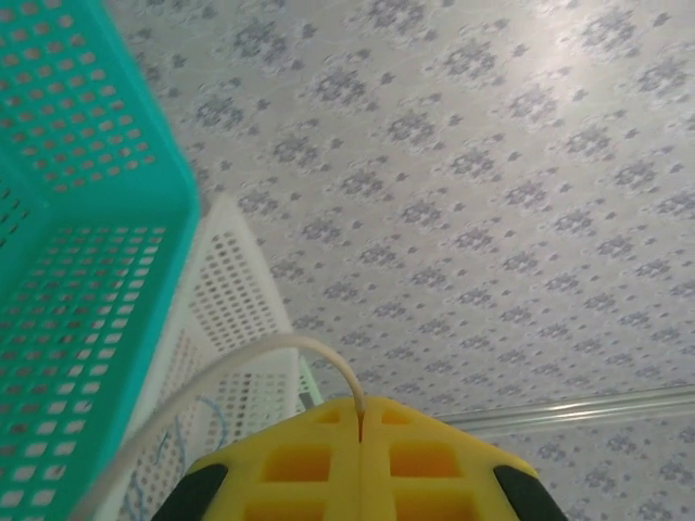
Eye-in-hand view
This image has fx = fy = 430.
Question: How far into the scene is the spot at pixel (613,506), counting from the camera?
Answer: 29.2 inches

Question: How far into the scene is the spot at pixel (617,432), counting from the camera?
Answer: 32.5 inches

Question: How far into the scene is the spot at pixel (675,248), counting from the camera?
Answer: 23.2 inches

